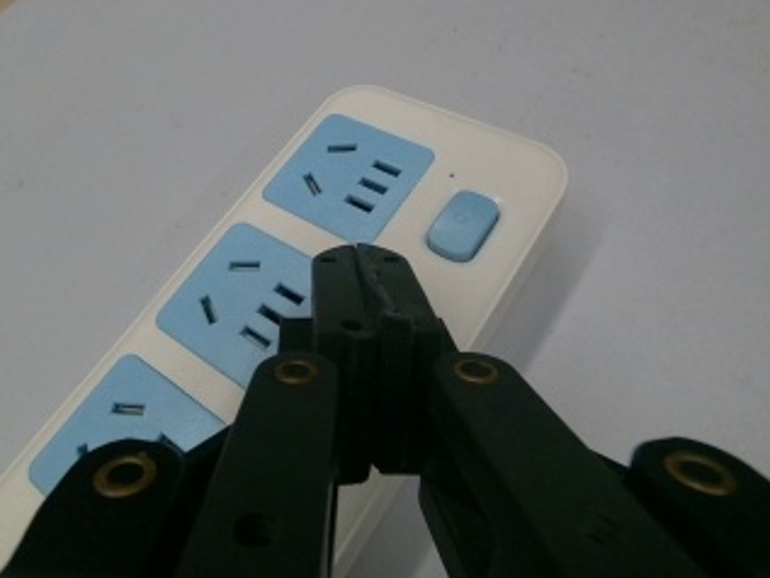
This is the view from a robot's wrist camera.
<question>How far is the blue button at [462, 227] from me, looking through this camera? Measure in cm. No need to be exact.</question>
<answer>Around 12cm</answer>
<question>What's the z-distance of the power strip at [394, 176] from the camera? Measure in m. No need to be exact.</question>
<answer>Around 0.14m</answer>
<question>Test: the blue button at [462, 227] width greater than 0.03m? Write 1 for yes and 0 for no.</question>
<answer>0</answer>
